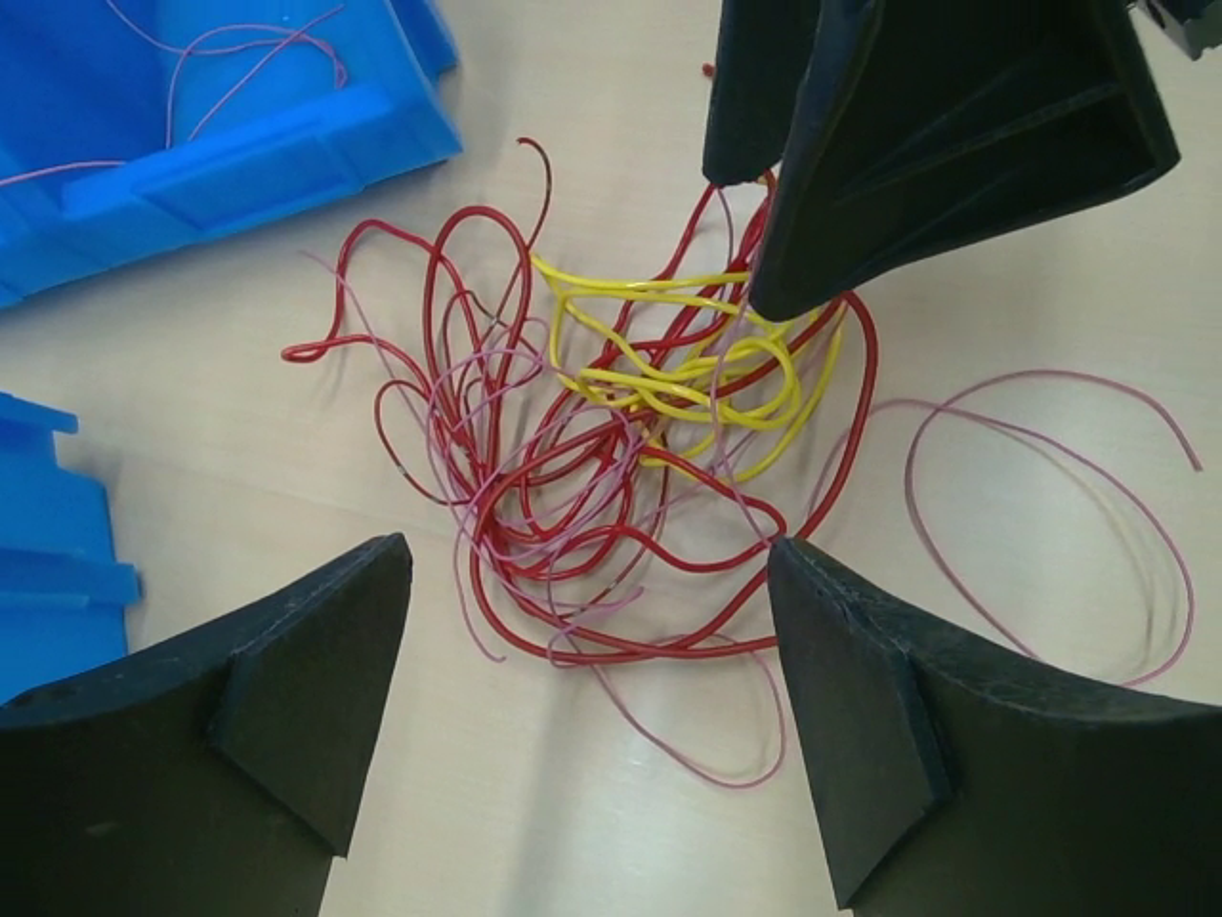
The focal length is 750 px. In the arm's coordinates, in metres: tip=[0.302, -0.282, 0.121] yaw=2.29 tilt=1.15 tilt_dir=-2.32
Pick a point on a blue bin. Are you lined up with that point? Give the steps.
Blue bin: pixel (294, 144)
Where the gripper would land if lowered straight down: (670, 595)
Error right in the image ~ -0.117 m
Error up in the image ~ 0.150 m
Image right, in the arm's axes = (cos(yaw), sin(yaw)) = (cos(2.29), sin(2.29)) = (-0.659, 0.752)
Image up, in the arm's axes = (-sin(yaw), cos(yaw)) = (-0.752, -0.659)
Move = error right * image right + error up * image up = -0.117 * (-0.659, 0.752) + 0.150 * (-0.752, -0.659) = (-0.036, -0.187) m
Goal = tip + move = (0.302, -0.282) + (-0.036, -0.187) = (0.266, -0.469) m
Distance to move = sqrt((-0.036)**2 + (-0.187)**2) = 0.190 m
Lined up (within 0.02 m)? 0.190 >= 0.02, so no
